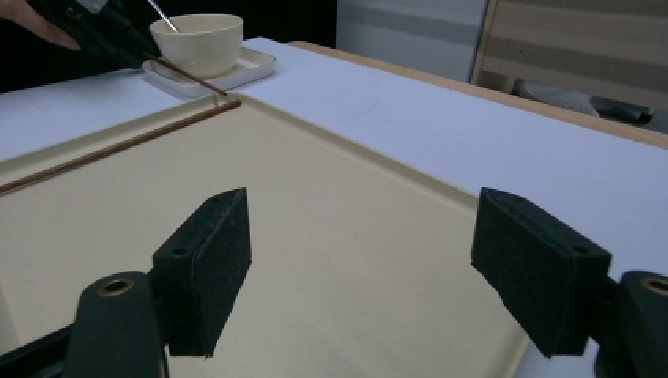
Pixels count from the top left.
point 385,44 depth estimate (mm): 1611
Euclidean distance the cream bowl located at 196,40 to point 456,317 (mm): 417
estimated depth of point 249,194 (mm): 269
